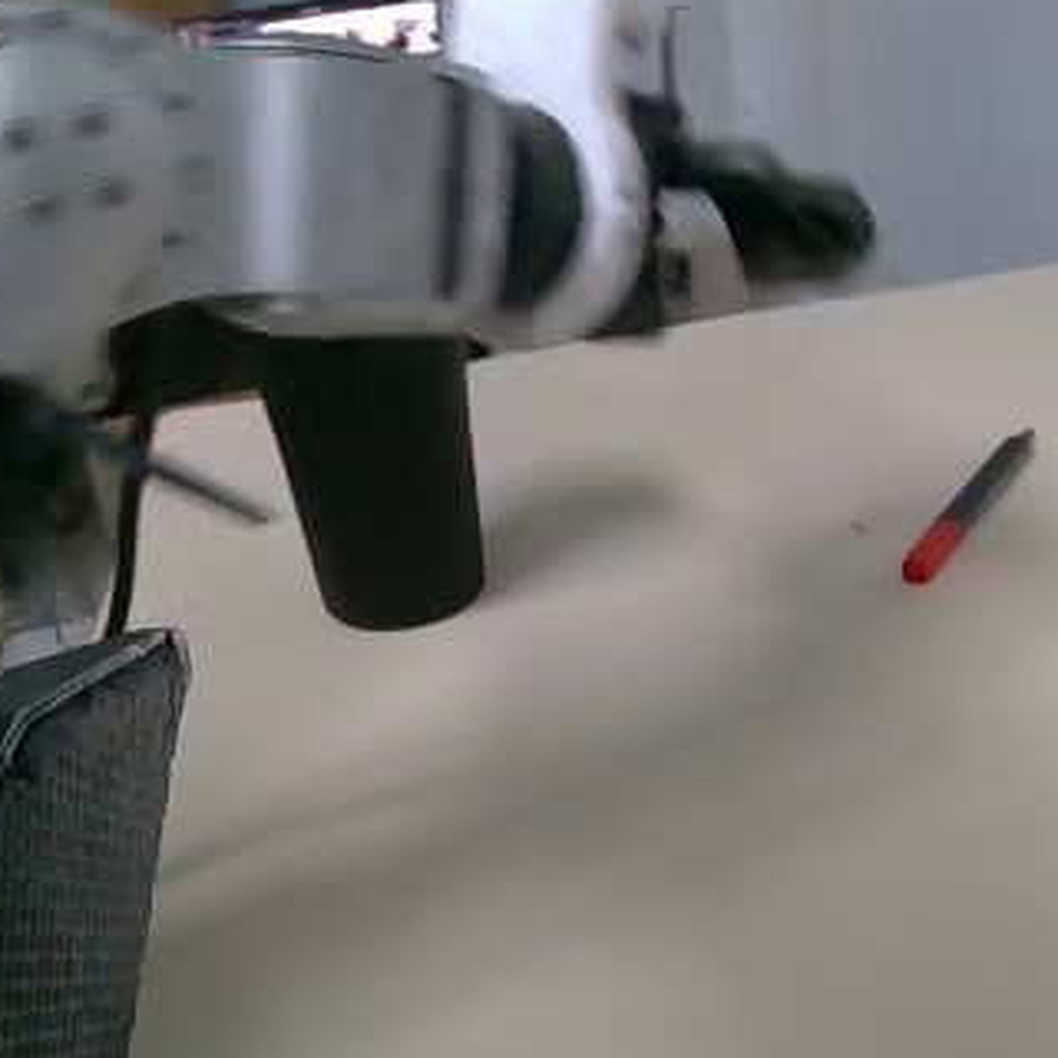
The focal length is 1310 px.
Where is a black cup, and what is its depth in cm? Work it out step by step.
Position in the image: (418, 573)
Endpoints: (292, 489), (473, 472)
Size in the image = sqrt((473 - 292)^2 + (489 - 472)^2) = 182 px
Actual size: about 6.4 cm
Distance from the camera = focal length * actual size / size in the image = 1310 * 6.4 / 182 = 46.1 cm
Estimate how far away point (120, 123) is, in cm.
23.6
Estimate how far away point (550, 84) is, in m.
0.32
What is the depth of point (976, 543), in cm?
46.6
